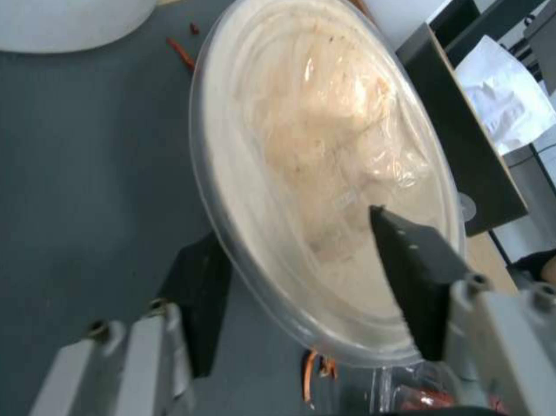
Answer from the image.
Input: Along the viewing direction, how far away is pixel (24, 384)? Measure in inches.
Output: About 3.6 inches.
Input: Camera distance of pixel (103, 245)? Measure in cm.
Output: About 11.9 centimetres.
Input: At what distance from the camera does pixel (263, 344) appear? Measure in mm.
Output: About 151 millimetres.
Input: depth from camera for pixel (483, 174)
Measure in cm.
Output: About 37.3 centimetres.
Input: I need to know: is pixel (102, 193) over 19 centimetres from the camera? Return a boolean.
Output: False
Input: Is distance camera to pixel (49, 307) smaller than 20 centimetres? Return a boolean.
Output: True
